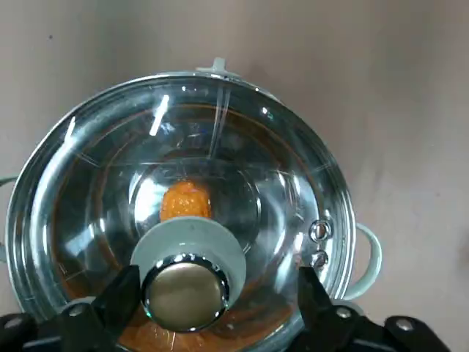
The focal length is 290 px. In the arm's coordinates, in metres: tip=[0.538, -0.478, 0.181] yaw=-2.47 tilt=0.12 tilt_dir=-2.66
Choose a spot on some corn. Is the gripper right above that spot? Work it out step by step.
Corn: at (185, 202)
Going straight down, the gripper lands at: (220, 272)
Gap right in the image ≈ -0.025 m
Gap up in the image ≈ 0.022 m
Image right, in the arm's axes = (cos(yaw), sin(yaw)) = (cos(-2.47), sin(-2.47)) = (-0.783, -0.622)
Image up, in the arm's axes = (-sin(yaw), cos(yaw)) = (0.622, -0.783)
Move = gap right × image right + gap up × image up = -0.025 × (-0.783, -0.622) + 0.022 × (0.622, -0.783) = (0.033, -0.002) m
Target = tip + move = (0.538, -0.478) + (0.033, -0.002) = (0.571, -0.480) m
Length of the move = √(0.033² + (-0.002)²) = 0.033 m
Lined up (within 0.02 m)? 0.033 ≥ 0.02, so no
